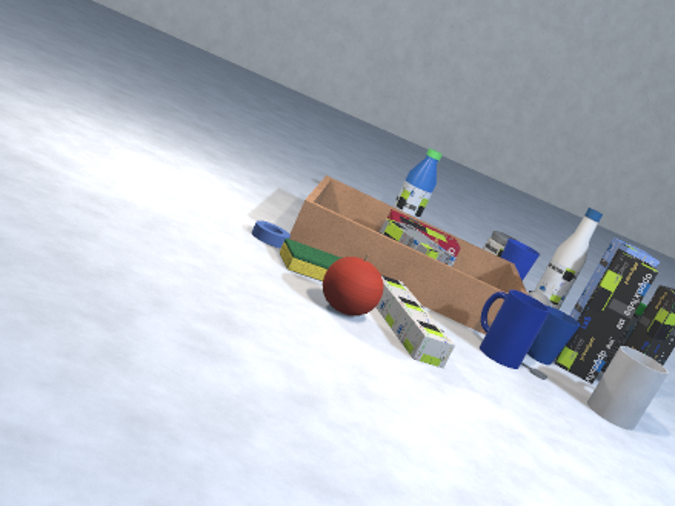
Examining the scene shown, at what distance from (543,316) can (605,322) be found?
6.76 inches

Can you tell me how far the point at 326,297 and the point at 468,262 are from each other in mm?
564

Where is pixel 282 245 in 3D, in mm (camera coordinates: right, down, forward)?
(-81, -11, 1251)

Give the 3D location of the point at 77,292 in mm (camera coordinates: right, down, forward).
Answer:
(-254, 40, 825)

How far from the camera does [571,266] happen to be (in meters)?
1.577

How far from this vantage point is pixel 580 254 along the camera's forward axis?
1.574 meters

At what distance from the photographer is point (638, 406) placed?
117.4 cm

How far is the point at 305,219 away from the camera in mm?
1320

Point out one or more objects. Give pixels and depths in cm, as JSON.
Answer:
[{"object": "bottle", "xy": [568, 260], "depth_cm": 157.6}, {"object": "box", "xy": [606, 316], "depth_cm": 131.4}, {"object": "mug", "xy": [512, 328], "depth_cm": 120.3}]

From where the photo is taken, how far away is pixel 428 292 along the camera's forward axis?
1326 mm

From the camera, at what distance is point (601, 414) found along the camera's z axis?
118.7cm

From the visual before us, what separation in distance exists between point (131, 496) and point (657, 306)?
39.37 inches

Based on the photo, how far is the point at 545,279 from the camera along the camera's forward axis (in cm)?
160.2

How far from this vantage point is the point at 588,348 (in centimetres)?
132.8

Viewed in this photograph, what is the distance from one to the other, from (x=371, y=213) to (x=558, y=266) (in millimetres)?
373
